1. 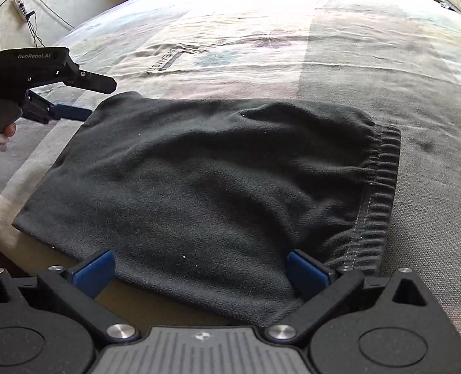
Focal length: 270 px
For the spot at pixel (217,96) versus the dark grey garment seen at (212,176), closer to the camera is the dark grey garment seen at (212,176).
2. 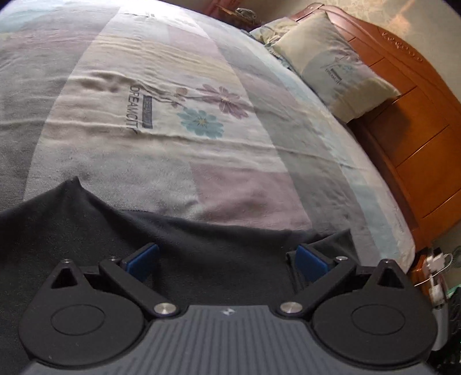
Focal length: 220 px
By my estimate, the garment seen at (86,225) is 13.4 cm from the camera.
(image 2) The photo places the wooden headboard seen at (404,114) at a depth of 70.1 cm.
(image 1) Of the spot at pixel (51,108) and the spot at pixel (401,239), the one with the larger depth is the spot at pixel (51,108).
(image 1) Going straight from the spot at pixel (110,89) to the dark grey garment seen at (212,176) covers 14.5 cm.
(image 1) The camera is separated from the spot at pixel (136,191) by 20.1 cm.
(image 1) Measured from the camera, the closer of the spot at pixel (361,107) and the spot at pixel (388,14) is the spot at pixel (361,107).
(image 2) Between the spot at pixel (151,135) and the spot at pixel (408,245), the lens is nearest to the spot at pixel (151,135).
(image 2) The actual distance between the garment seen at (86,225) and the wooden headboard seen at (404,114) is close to 115.8 cm.
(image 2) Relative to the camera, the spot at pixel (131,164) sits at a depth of 19.7 cm.
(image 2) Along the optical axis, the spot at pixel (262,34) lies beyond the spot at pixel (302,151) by 78.6 cm.
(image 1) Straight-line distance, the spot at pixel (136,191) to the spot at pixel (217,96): 16.5 cm.
